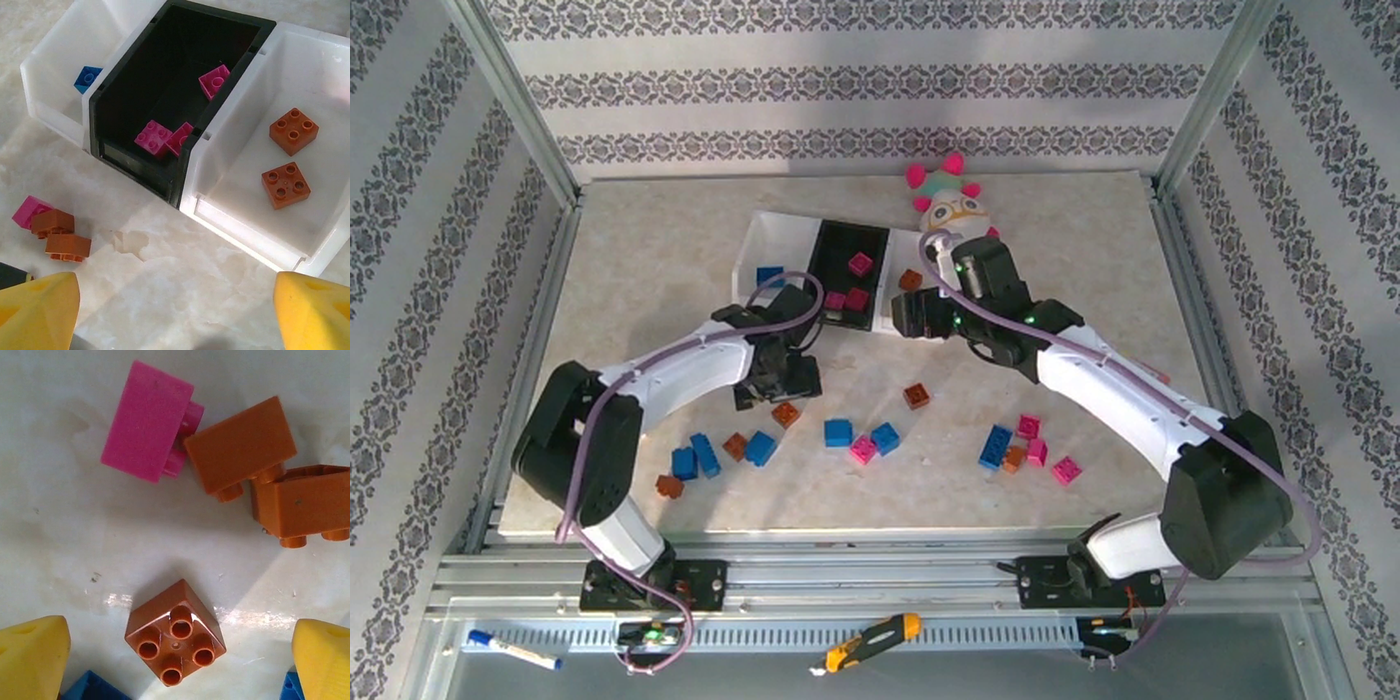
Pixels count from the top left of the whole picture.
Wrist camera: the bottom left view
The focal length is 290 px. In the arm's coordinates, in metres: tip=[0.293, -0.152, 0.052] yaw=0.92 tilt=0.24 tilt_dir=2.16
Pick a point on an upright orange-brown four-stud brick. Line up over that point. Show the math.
Upright orange-brown four-stud brick: pixel (176, 638)
Going straight down, the gripper lands at: (176, 599)
Error right in the image ≈ -0.001 m
Error up in the image ≈ -0.013 m
Image right, in the arm's axes = (cos(yaw), sin(yaw)) = (cos(0.92), sin(0.92)) = (0.606, 0.796)
Image up, in the arm's axes = (-sin(yaw), cos(yaw)) = (-0.796, 0.606)
Move = error right * image right + error up * image up = -0.001 * (0.606, 0.796) + (-0.013) * (-0.796, 0.606) = (0.010, -0.009) m
Goal = tip + move = (0.293, -0.152) + (0.010, -0.009) = (0.303, -0.161) m
Length of the move = sqrt(0.010^2 + (-0.009)^2) = 0.013 m
Lined up to begin with (within 0.02 m)? 0.013 < 0.02, so yes
